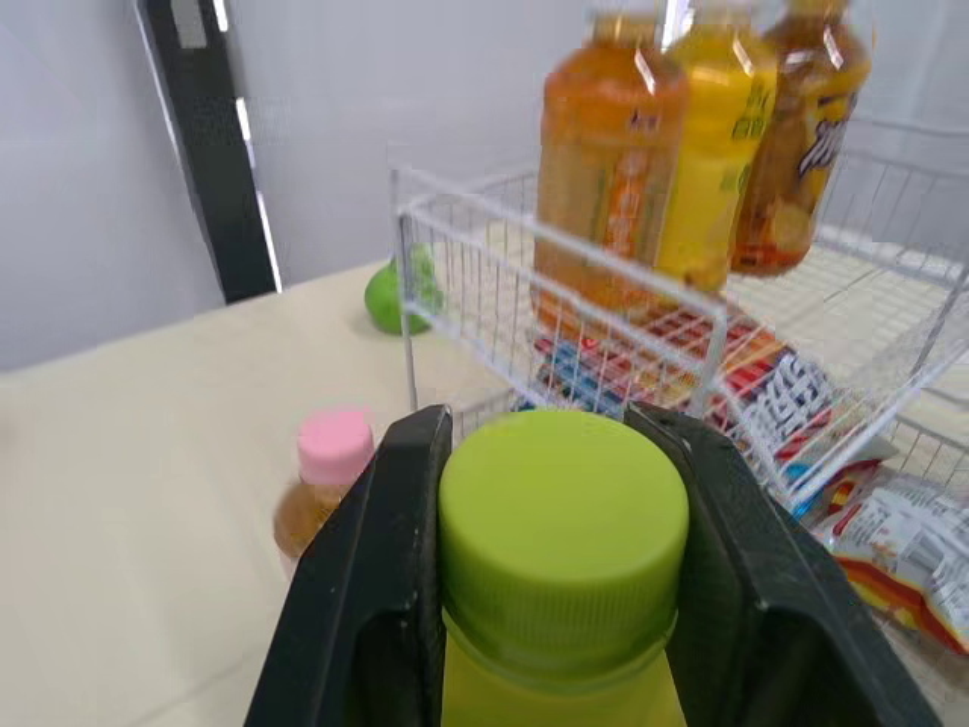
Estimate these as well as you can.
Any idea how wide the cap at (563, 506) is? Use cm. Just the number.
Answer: 2.7
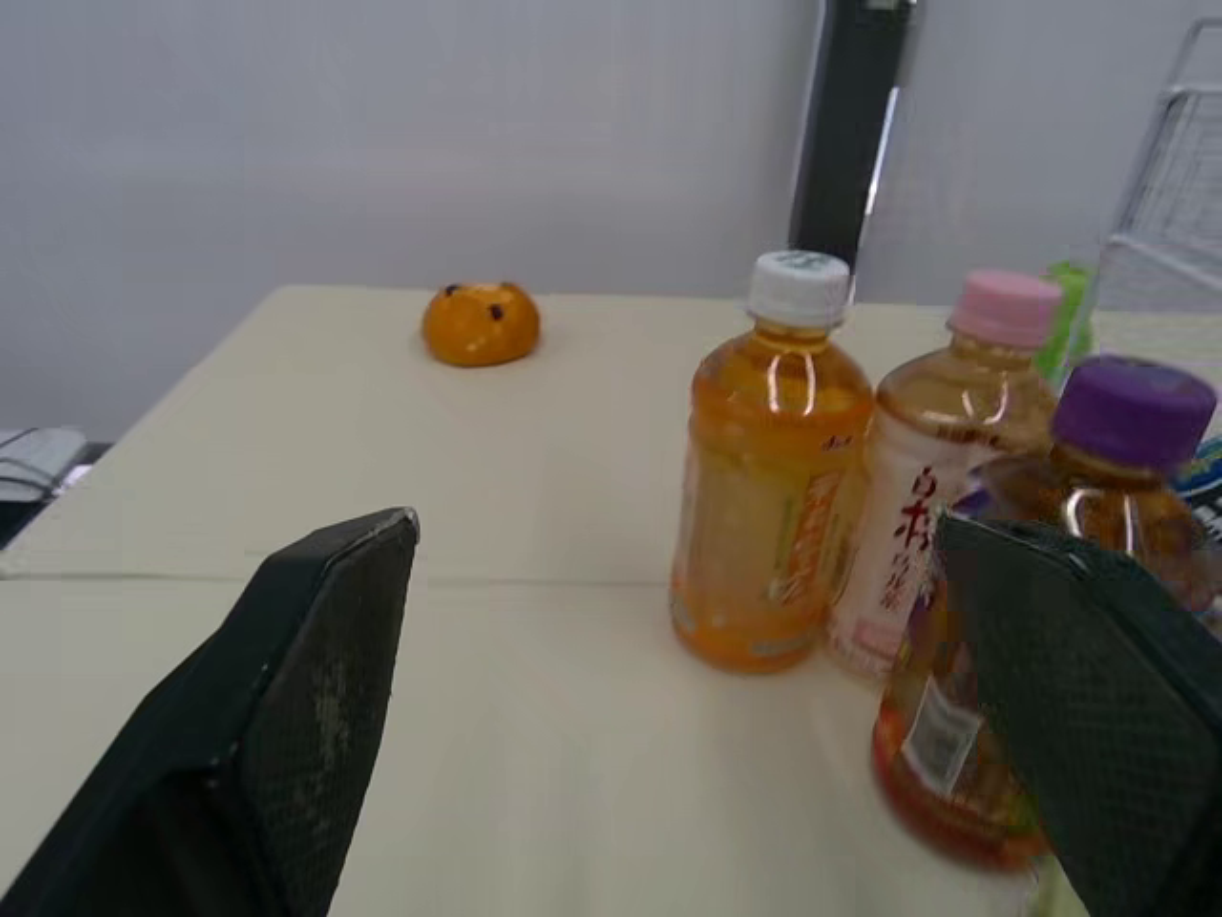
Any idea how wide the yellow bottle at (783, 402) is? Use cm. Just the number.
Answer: 5.8
